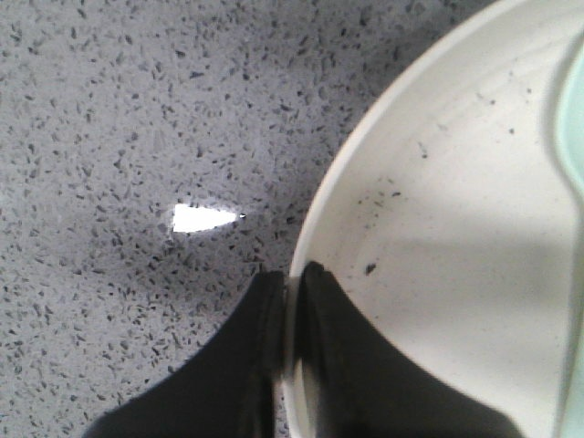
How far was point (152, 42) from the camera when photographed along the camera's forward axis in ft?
0.451

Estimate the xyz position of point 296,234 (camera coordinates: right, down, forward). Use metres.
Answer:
(0.001, 0.012, 0.142)

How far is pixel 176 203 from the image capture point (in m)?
0.143

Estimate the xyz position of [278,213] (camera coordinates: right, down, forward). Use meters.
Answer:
(-0.004, 0.005, 0.141)

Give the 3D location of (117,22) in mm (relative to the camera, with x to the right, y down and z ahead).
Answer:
(-53, -54, 137)

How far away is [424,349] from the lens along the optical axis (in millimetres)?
145

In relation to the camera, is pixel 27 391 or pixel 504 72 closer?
pixel 504 72

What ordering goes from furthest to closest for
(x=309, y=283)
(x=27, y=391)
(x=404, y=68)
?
(x=27, y=391) → (x=404, y=68) → (x=309, y=283)

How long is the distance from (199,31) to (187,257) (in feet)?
0.232

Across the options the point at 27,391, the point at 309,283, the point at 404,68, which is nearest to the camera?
the point at 309,283

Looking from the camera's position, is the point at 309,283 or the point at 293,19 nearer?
the point at 309,283

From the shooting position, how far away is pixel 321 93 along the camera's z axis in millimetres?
136

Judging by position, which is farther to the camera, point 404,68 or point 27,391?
point 27,391

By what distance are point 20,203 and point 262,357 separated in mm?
112

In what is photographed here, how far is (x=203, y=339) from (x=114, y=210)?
0.051 m

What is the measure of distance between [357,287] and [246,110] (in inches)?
2.60

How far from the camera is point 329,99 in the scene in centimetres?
13.6

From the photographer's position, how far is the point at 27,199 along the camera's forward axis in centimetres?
14.7

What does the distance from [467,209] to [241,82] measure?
0.080 meters

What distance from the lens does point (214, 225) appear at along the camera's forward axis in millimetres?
143

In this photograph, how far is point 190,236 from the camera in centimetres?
14.5

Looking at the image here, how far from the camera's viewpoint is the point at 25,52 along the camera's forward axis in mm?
141
